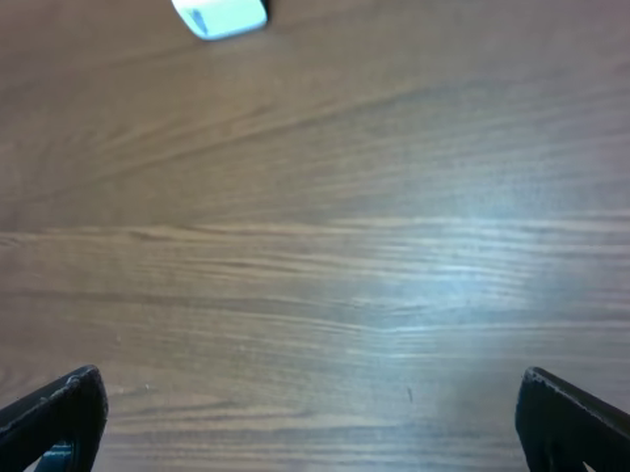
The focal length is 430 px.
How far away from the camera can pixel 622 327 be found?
299mm

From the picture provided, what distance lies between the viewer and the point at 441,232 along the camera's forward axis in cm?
35.2

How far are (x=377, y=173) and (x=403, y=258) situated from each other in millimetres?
80

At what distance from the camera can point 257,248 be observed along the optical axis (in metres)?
0.406

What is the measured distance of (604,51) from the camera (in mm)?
336

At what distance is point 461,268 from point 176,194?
0.294 meters

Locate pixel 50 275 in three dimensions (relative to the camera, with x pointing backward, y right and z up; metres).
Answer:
(-0.490, -0.309, -0.047)

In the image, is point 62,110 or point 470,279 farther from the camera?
point 62,110

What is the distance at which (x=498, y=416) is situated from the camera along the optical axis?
0.313 metres

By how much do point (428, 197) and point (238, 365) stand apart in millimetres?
227

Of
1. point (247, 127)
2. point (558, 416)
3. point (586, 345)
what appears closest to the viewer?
point (558, 416)

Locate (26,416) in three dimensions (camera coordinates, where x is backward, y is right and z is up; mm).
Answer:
(-70, -48, -30)

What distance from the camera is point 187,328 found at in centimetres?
41.5

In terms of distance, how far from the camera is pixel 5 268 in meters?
0.518

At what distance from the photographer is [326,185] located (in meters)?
0.394

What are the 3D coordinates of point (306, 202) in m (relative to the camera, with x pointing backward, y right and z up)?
(-0.398, -0.008, 0.031)

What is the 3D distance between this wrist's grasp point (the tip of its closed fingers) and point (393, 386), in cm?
26.9

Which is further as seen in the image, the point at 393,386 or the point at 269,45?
the point at 269,45

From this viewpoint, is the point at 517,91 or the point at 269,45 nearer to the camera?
the point at 517,91

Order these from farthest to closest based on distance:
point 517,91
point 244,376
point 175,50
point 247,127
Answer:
1. point 175,50
2. point 247,127
3. point 244,376
4. point 517,91

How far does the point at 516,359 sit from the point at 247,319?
0.227 metres

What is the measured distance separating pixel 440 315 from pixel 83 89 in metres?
0.505

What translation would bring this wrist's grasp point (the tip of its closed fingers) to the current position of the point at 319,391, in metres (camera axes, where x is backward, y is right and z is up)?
(-0.265, 0.006, -0.097)

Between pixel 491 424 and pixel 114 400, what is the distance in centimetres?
35.3

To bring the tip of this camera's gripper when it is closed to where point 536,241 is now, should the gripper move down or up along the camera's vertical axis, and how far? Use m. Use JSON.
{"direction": "up", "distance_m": 0.030}

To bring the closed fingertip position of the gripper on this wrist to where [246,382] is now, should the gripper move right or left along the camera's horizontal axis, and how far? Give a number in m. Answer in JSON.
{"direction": "left", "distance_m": 0.061}

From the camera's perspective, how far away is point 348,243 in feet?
1.235
